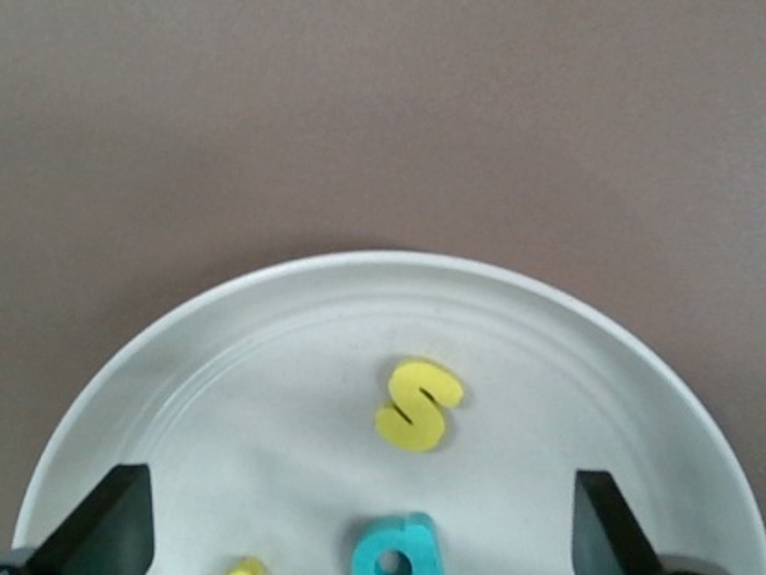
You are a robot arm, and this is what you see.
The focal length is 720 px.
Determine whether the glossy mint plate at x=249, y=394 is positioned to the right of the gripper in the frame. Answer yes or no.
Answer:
no
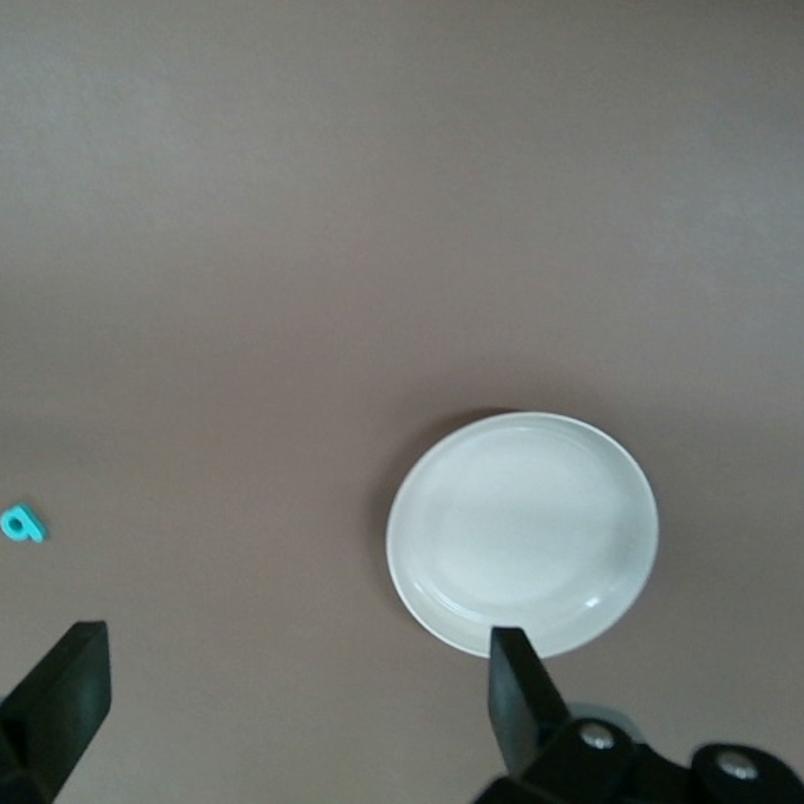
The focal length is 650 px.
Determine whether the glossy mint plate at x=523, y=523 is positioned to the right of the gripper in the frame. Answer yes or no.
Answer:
yes
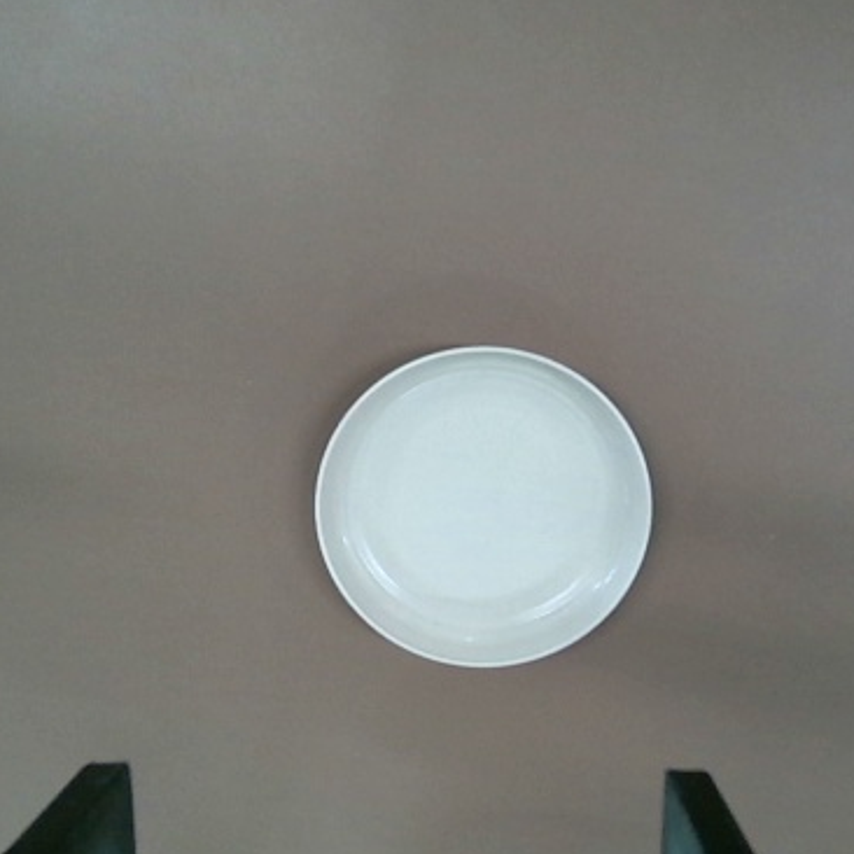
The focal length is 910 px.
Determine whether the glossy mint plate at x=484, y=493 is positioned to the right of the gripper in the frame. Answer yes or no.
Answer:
yes
